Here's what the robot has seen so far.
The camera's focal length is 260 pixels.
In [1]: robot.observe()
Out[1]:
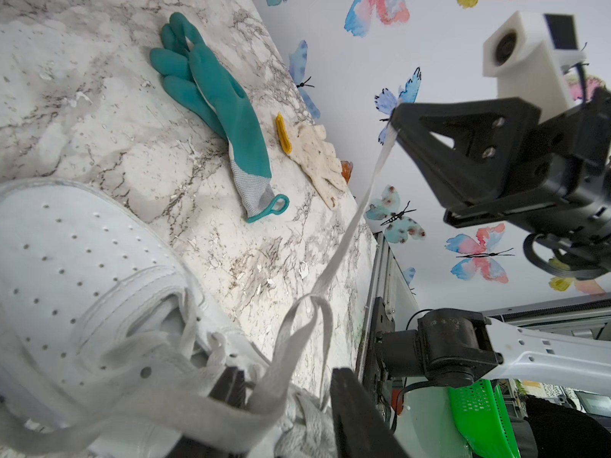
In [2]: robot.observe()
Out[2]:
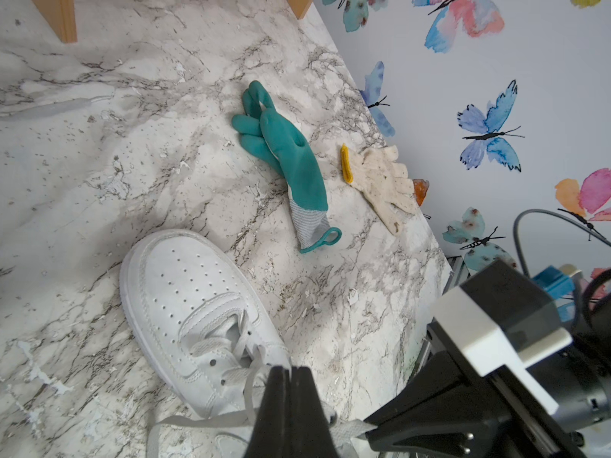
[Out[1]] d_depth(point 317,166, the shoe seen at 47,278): 368 mm.
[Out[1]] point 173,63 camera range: 233 mm.
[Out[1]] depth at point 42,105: 153 mm.
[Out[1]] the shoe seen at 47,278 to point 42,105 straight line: 130 mm.
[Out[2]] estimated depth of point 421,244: 529 mm.
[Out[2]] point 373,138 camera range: 512 mm.
